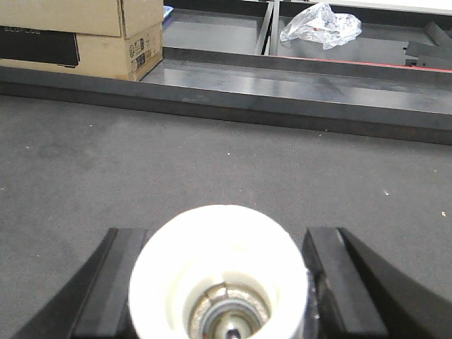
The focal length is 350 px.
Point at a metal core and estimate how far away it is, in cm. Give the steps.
Location: (220, 295)
Endpoints: (191, 310), (268, 310)
Size in the image = 268 - 191 = 77 px
Real size ~ 2.2 cm
Distance = focal length * real size / size in the image = 350 * 2.2 / 77 = 10.0 cm
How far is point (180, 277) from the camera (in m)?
0.104
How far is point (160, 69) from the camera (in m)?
1.002
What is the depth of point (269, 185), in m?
0.661
